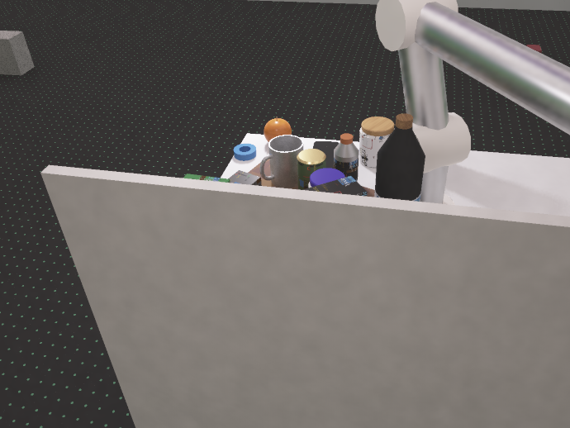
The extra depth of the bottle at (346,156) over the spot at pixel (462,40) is 35 centimeters.
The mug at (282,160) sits 131 centimeters from the camera.
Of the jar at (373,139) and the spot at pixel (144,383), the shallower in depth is the spot at pixel (144,383).
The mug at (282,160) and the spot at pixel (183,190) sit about 63 centimeters from each other.
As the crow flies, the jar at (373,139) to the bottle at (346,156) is 12 centimeters.
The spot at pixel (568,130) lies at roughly 81 centimeters from the camera.
